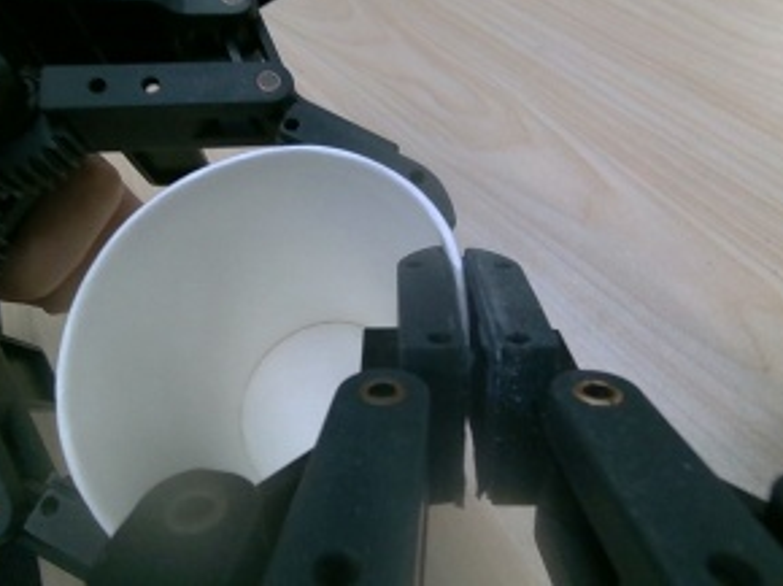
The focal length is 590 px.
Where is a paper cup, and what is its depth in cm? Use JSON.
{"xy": [236, 287], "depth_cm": 11.8}
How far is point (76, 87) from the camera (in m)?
0.114
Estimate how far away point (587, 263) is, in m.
0.223
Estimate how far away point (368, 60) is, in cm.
33.6
